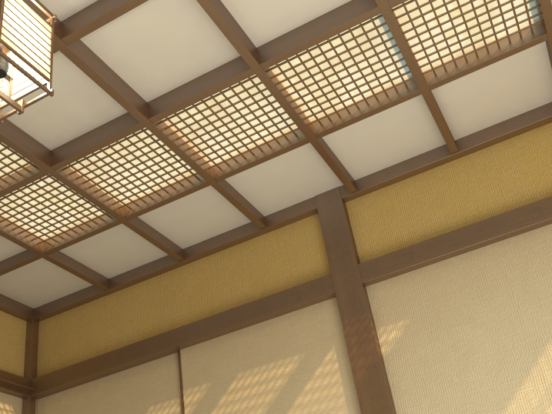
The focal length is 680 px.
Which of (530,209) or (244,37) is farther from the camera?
(530,209)

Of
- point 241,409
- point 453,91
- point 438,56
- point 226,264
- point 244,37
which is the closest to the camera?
point 244,37

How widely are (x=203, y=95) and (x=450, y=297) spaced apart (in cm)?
193

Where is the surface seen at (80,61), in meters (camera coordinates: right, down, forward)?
(-0.98, -0.73, 3.41)

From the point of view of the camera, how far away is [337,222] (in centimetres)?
473

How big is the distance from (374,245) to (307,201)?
0.62 metres

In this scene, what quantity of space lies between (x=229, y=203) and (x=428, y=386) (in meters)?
1.82

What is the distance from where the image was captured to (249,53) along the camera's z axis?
3.55 m

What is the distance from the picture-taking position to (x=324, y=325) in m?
4.51

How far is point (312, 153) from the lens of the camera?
4.49 metres

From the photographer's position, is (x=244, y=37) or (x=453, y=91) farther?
(x=453, y=91)

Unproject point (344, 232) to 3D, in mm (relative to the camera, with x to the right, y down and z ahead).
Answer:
(465, 171, 4669)

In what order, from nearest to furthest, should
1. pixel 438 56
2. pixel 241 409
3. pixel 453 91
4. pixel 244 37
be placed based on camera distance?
pixel 244 37 → pixel 438 56 → pixel 453 91 → pixel 241 409

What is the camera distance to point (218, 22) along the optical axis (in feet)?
11.0

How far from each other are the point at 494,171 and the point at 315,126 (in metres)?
1.21

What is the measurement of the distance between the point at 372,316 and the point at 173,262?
5.51ft

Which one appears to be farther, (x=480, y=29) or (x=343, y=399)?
(x=343, y=399)

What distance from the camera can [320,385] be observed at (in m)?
4.33

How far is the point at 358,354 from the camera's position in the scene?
4.23m

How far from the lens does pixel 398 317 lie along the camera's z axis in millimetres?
4304

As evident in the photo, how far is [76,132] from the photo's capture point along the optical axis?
4.04 meters

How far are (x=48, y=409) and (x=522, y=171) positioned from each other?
392 cm

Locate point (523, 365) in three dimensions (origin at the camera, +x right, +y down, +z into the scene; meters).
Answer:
(1.38, 0.89, 3.84)
